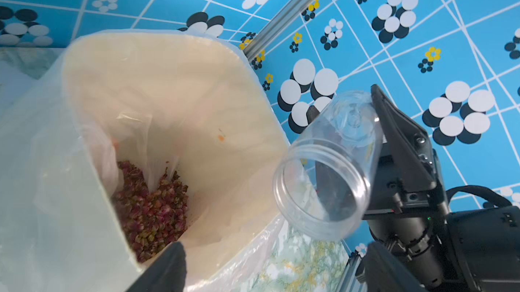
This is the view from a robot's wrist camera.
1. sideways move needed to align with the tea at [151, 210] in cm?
17.7 cm left, more or less.
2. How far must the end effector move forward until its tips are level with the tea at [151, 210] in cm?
Approx. 20.4 cm.
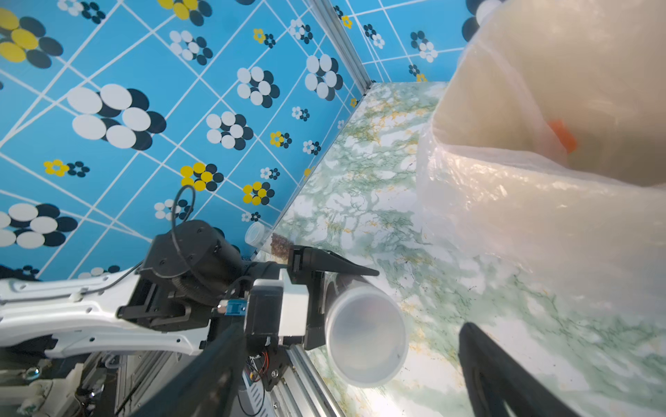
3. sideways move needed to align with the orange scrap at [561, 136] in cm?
27.6 cm right, more or less.
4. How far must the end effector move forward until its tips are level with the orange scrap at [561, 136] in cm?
Approx. 24.5 cm.
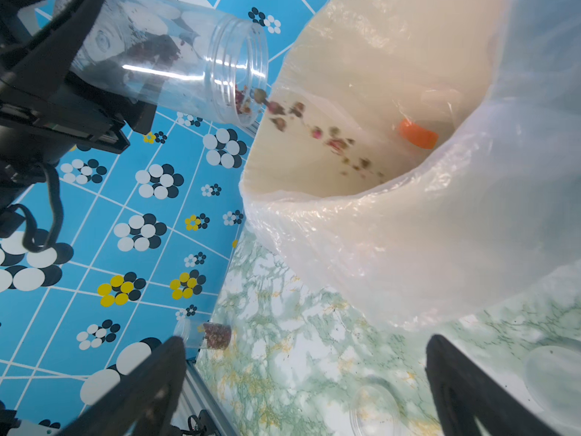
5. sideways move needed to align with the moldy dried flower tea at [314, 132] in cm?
1.5 cm right, more or less.
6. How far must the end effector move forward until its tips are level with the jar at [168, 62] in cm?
Approx. 12.9 cm.
